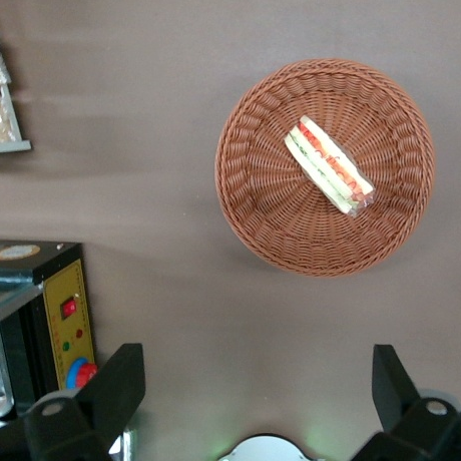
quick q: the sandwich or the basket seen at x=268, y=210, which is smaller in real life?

the sandwich

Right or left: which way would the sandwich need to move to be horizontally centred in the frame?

left

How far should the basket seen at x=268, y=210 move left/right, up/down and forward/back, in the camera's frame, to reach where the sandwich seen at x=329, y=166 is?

right 8.1 cm, then up 5.0 cm, then back 10.6 cm

